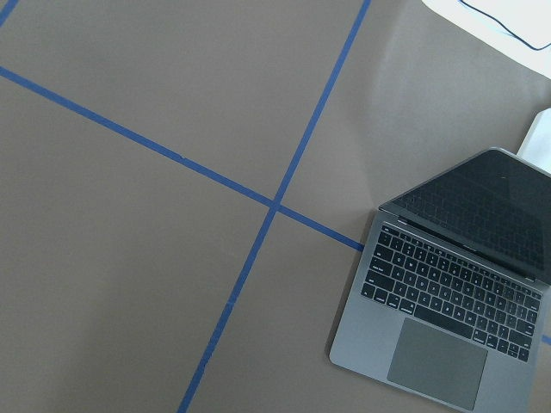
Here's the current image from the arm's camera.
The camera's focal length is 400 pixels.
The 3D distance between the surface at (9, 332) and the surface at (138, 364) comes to 14 cm.
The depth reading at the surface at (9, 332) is 44 cm.
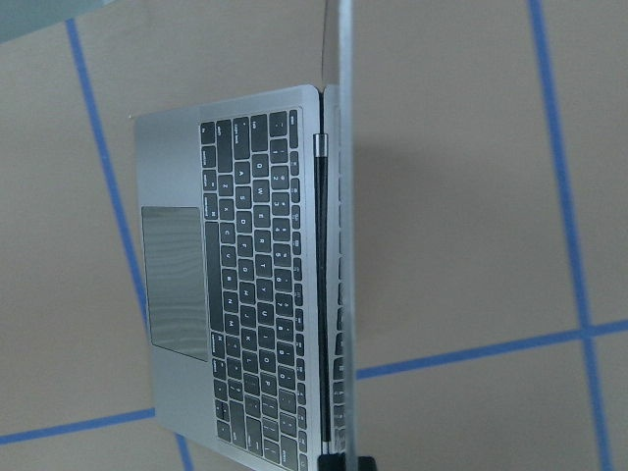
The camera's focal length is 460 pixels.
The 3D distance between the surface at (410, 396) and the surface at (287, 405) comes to 14 cm.
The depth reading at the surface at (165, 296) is 44 cm.
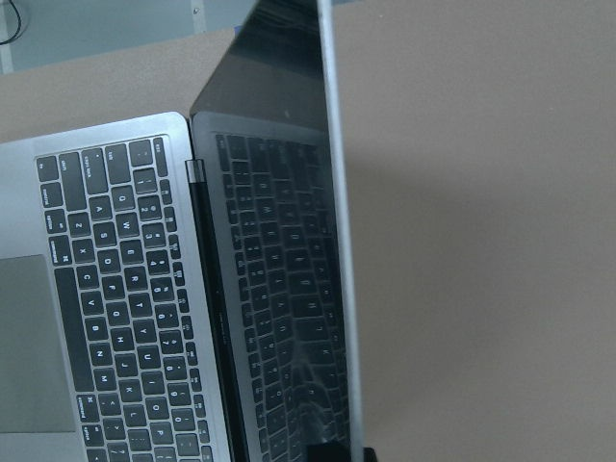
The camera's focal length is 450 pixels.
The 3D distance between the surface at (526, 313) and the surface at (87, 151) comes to 32 cm.
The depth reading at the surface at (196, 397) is 32 cm.
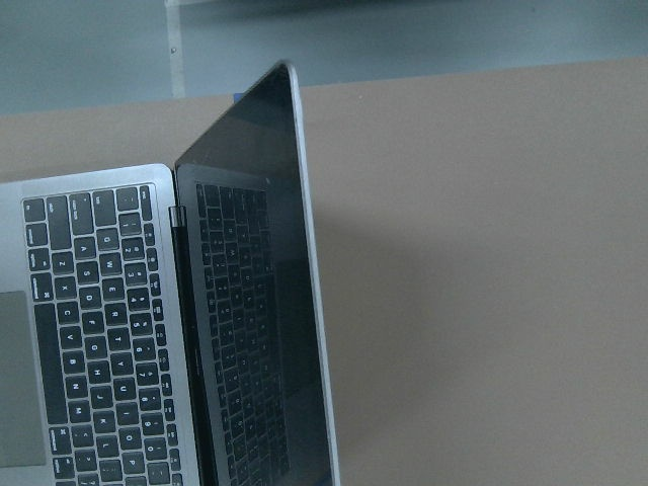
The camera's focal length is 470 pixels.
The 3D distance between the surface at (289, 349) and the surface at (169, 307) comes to 16 cm.
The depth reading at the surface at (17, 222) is 35 cm.
